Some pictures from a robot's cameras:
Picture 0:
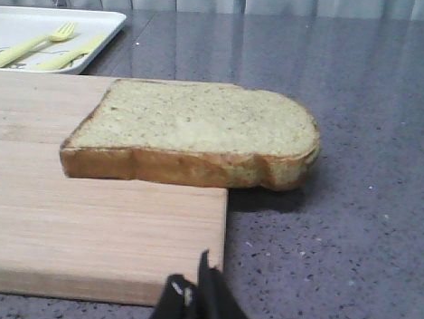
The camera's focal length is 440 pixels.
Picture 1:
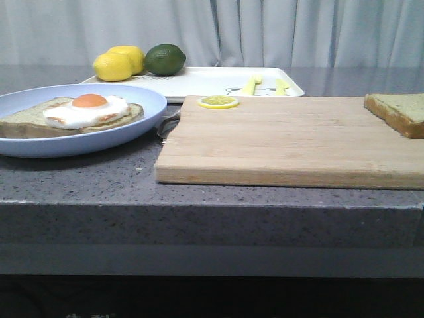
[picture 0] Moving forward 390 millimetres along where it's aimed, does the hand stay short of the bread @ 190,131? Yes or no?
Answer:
No.
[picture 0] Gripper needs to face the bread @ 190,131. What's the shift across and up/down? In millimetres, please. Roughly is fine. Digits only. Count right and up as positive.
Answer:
(-2, 7)
